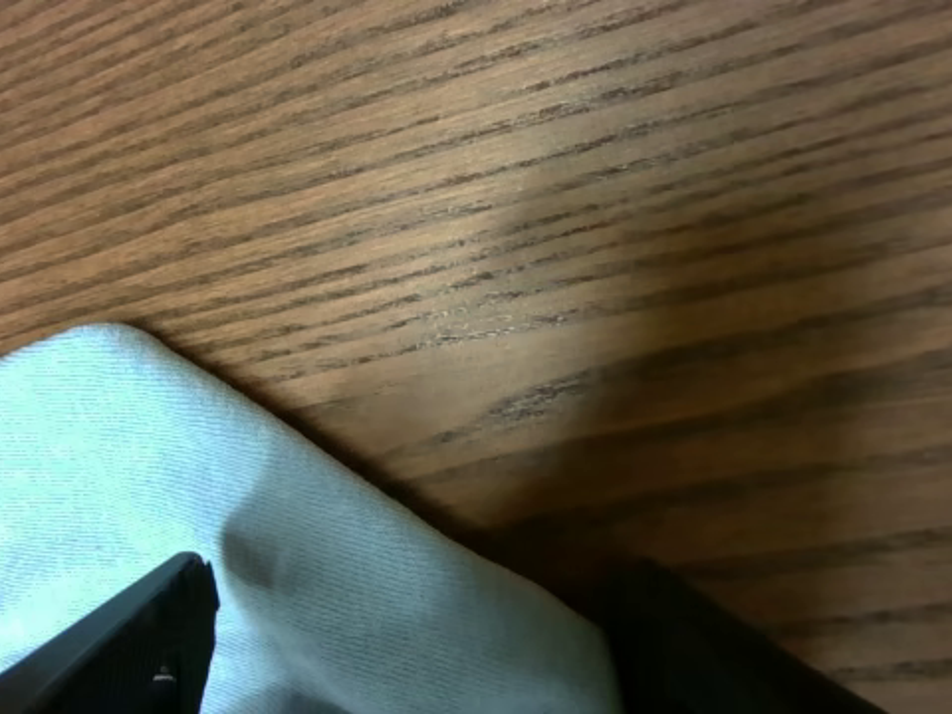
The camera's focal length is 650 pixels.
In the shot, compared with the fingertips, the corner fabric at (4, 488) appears higher.
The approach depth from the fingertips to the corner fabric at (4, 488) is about 2.8 centimeters.
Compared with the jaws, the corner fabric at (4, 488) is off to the left.
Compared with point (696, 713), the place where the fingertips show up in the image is higher.
